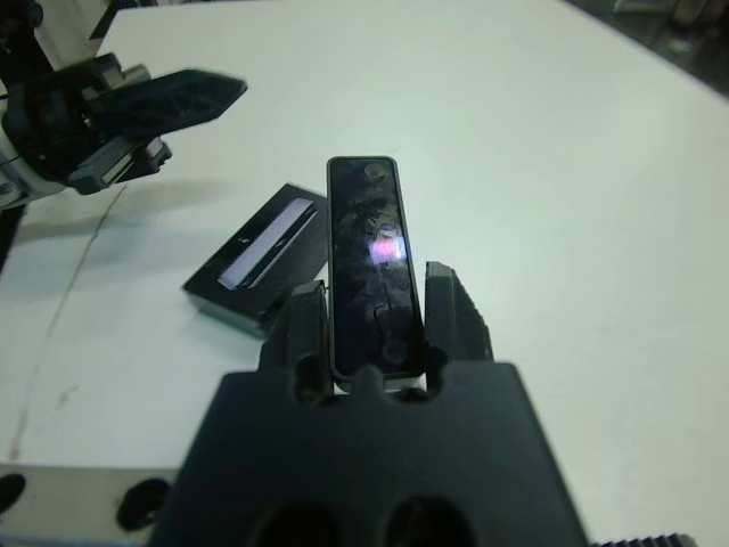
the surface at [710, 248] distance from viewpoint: 26.6 centimetres.
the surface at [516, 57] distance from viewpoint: 46.5 centimetres.
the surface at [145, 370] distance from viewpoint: 19.5 centimetres.
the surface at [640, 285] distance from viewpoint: 24.4 centimetres.
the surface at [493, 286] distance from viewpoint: 23.9 centimetres.
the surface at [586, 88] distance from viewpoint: 41.9 centimetres.
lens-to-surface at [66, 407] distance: 18.1 centimetres.
